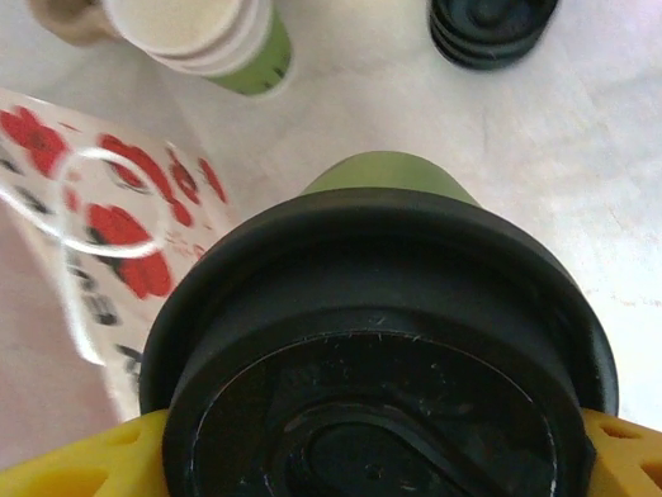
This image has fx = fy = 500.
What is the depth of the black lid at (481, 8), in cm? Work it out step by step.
True size ≈ 8.6 cm
Edge pixels: (430, 8), (554, 8)
Size in the image = 554 − 430 = 124 px
Distance = focal length × true size ÷ size in the image = 500 × 8.6 ÷ 124 = 34.7 cm
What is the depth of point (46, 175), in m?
0.21
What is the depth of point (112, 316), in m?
0.21
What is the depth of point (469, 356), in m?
0.07
